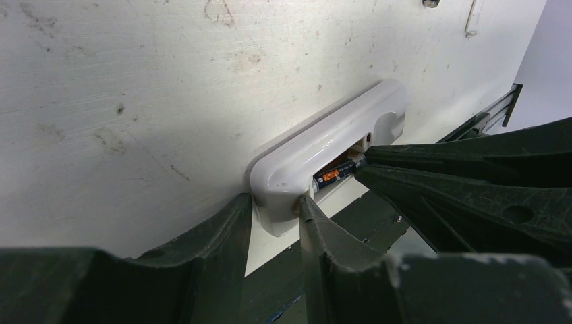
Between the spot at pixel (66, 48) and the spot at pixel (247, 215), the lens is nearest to the spot at pixel (66, 48).
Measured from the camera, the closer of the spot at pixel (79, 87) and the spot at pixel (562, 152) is the spot at pixel (79, 87).
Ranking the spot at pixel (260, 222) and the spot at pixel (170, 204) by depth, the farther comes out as the spot at pixel (260, 222).
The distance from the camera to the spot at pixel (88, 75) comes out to 3.3 inches.
